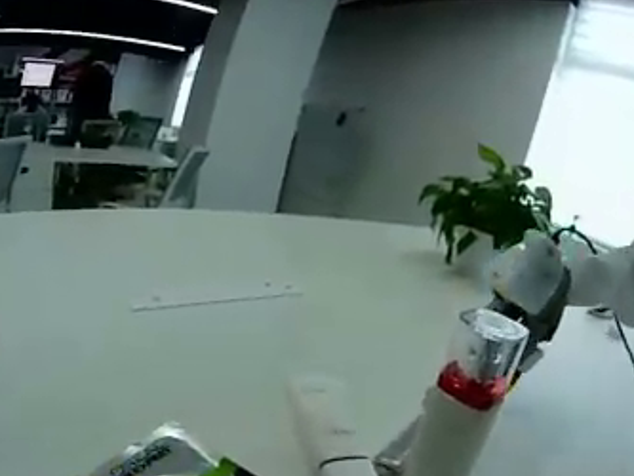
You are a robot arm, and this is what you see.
The range from the camera to the surface at (111, 141) is 2.82 meters.
The range from the camera to the surface at (598, 214) is 2.01 meters.
The range from the camera to the surface at (286, 244) is 0.97 meters.
